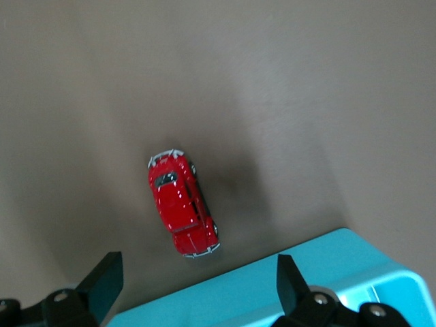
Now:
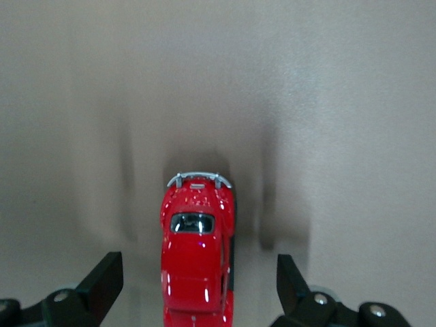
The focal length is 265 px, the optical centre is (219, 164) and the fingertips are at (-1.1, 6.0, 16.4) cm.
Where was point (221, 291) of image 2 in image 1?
[196, 212]
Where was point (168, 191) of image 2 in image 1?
[149, 170]
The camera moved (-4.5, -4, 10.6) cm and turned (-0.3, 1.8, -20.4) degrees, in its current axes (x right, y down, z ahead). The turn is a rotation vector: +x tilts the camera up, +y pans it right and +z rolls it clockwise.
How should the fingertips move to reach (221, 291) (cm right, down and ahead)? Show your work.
Same point in image 1: (196, 212)
Lens distortion: small
Without the rotation = (196, 212) rotated by (0.3, -1.8, 20.4) degrees = (173, 198)
Shift in y = 198 - 291 = -93 px
Pixels from centre = 198 - 164 = 34 px
Depth = (focal length * move down - pixels from centre * move ahead) / shift = (265 * (-4) - 34 * 10.6) / (-93) = (-1060 - 360.4) / (-93) = -1420.4 / (-93) = 15.3 cm
Right of the camera = (x - centre x) * depth / focal length = (221 - 219) * 15.3 / 265 = 0.1 cm
Down from the camera = (y - centre y) * depth / focal length = (291 - 164) * 15.3 / 265 = 7.3 cm
From the fingertips = (right, down, depth) - fingertips = (0.1, 7.3, 15.3) - (-1.1, 6.0, 16.4) = (1.2, 1.3, -1.1) cm
Between the fingers? maybe
